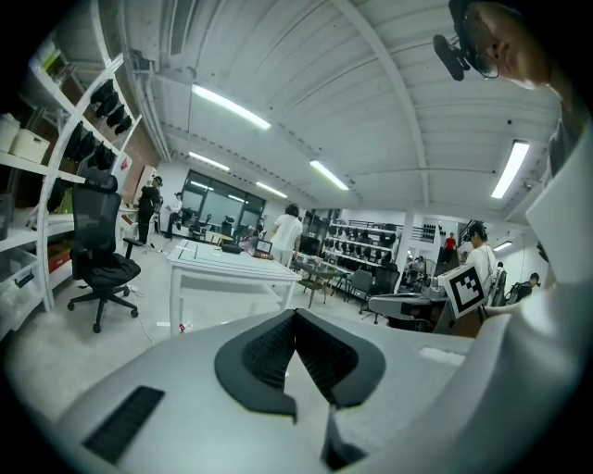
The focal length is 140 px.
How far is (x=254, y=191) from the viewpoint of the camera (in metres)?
5.23

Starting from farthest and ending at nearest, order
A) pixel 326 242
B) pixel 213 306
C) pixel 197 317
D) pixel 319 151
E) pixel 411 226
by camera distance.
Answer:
pixel 326 242
pixel 411 226
pixel 319 151
pixel 213 306
pixel 197 317

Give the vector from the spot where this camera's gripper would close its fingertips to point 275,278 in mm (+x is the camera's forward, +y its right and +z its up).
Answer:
(730, -134, -197)

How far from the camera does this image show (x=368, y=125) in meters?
1.57

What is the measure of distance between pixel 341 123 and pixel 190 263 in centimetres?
248.5

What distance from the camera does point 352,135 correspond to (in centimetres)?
188.1

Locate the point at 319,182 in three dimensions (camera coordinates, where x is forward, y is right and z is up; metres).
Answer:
(4.025, 0.697, 1.668)

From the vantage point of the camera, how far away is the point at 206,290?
0.75 m

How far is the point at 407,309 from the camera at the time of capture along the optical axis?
176mm

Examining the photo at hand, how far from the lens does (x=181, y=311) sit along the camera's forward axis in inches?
34.84

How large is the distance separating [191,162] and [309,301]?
5855 mm

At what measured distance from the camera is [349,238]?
3.80 metres

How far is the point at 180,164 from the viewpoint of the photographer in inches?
149.43

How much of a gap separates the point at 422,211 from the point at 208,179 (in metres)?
6.85

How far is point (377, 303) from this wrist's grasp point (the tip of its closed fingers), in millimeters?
173

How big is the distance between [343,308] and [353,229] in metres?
2.13

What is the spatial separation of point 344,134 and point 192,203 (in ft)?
17.23

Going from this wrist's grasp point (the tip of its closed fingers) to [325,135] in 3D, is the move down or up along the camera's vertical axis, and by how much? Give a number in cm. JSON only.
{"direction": "up", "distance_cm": 183.0}

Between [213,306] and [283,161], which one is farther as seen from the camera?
[283,161]

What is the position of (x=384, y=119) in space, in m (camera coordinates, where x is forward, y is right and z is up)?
(1.361, 1.185, 1.596)

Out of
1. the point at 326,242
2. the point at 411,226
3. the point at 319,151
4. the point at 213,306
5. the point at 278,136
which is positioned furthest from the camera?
the point at 326,242

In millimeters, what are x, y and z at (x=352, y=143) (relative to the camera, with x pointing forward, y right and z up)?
(2064, 979, 1636)

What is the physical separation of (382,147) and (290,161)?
85.40 inches

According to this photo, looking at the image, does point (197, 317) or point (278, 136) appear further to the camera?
point (278, 136)

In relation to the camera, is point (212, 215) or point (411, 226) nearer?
point (411, 226)

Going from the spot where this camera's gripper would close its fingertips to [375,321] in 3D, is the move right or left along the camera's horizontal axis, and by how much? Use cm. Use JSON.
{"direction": "right", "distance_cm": 139.0}

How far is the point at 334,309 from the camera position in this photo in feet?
7.89
